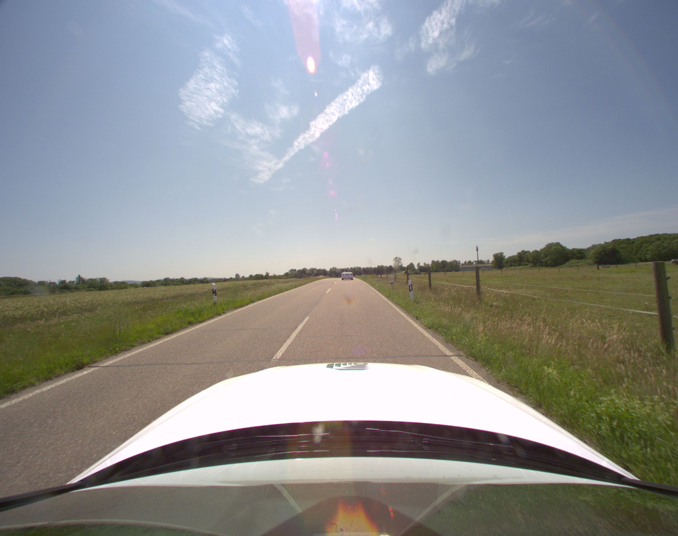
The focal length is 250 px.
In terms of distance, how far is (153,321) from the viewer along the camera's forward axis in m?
6.89

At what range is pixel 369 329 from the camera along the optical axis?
611cm

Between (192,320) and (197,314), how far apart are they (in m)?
0.51

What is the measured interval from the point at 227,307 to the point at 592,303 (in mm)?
12322

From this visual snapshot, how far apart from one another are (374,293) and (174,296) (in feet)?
44.4

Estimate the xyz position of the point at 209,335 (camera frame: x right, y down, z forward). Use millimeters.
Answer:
(-3227, 1623, 6084)

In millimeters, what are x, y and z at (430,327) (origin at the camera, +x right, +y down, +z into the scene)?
(2112, 1457, 6154)

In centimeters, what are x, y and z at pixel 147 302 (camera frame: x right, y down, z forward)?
(-1022, 185, 1323)

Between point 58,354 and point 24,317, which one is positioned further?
point 24,317

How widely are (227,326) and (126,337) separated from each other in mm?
2095

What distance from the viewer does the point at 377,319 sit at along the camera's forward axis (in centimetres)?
733

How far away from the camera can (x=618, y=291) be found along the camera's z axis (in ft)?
30.7

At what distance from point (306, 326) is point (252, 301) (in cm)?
672

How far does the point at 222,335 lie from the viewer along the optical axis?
6.04 m

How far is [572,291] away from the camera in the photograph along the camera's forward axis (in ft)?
33.6

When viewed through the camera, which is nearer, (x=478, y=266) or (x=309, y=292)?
(x=478, y=266)

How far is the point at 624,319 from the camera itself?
18.6 ft

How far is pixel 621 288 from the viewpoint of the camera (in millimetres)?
10111

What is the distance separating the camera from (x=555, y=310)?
261 inches

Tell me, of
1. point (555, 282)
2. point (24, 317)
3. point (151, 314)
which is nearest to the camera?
point (151, 314)

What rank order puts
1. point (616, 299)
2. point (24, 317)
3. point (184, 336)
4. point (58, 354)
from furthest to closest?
point (24, 317)
point (616, 299)
point (184, 336)
point (58, 354)

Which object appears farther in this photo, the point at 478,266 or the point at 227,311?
the point at 227,311

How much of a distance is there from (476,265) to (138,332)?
1001 centimetres
